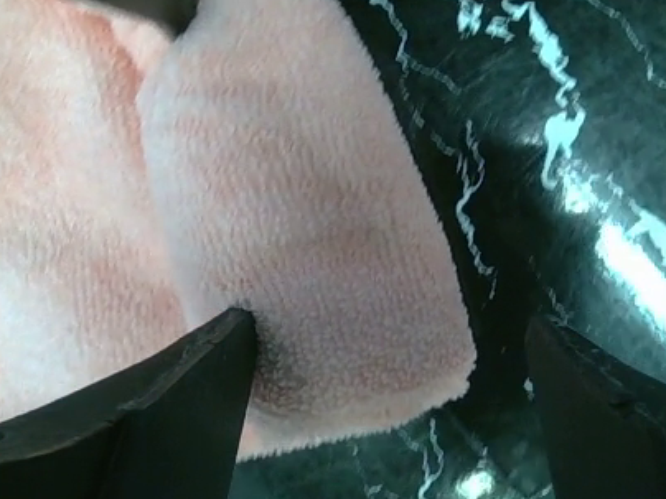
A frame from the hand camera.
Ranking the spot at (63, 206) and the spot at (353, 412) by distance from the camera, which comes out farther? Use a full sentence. Of the two, the spot at (63, 206) and the spot at (353, 412), the farther is the spot at (63, 206).
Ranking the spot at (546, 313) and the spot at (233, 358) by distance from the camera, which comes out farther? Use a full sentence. Of the two, the spot at (546, 313) and the spot at (233, 358), the farther is the spot at (546, 313).
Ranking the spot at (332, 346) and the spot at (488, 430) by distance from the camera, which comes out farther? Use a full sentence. Of the two, the spot at (332, 346) and the spot at (488, 430), the farther is the spot at (488, 430).
